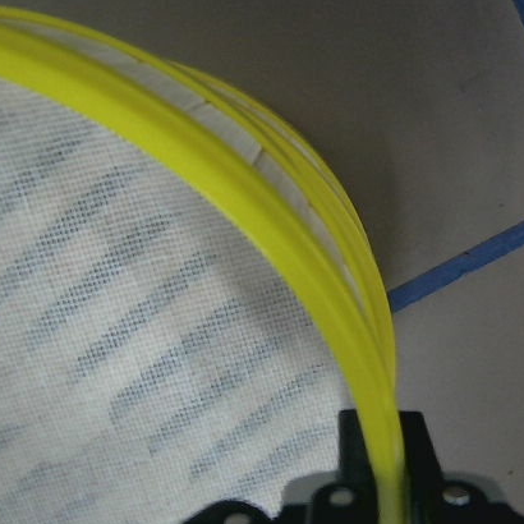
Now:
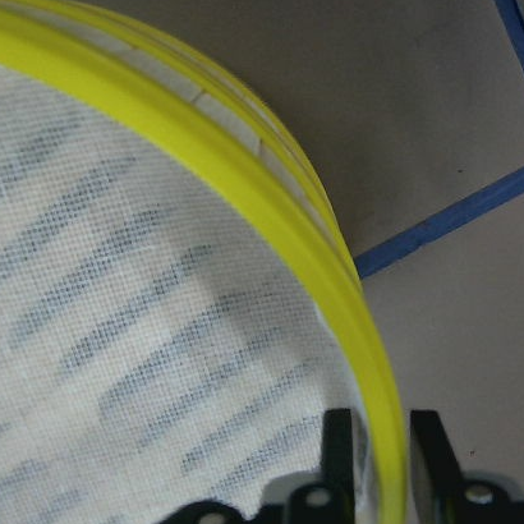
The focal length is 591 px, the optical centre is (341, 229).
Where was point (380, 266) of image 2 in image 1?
[423, 293]
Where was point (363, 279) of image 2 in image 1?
[405, 304]
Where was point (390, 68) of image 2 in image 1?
[436, 111]
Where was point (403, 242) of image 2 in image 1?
[446, 271]
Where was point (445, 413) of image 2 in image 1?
[484, 434]
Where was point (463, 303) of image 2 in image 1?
[502, 329]
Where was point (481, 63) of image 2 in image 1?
[521, 106]
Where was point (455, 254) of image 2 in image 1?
[495, 283]
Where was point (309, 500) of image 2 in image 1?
on the gripper
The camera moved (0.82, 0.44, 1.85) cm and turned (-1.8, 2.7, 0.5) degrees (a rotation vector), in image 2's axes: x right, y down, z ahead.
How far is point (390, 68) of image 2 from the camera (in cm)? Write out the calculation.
Match in image 1: (436, 111)
Lens distortion: small
With the camera's turn undone = (436, 111) rotated by (1.8, -2.7, -0.5) degrees = (407, 92)
Shift in y = 92 - 68 = 24 px
Pixels from centre = 92 - 229 = -137 px
Depth = (focal length × move down - pixels from centre × move ahead) / shift = (591 × 0.44 - (-137) × 1.85) / 24 = (260.04 - (-253.45)) / 24 = 513.49 / 24 = 21.4 cm
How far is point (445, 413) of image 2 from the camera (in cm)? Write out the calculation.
Match in image 1: (484, 434)
Lens distortion: small
With the camera's turn undone = (484, 434) rotated by (1.8, -2.7, -0.5) degrees = (455, 410)
Shift in x = 455 - 445 = 10 px
Pixels from centre = 455 - 341 = 114 px
Depth = (focal length × move right - pixels from centre × move ahead) / shift = (591 × 0.82 - 114 × 1.85) / 10 = (484.62 - 210.9) / 10 = 273.72 / 10 = 27.4 cm
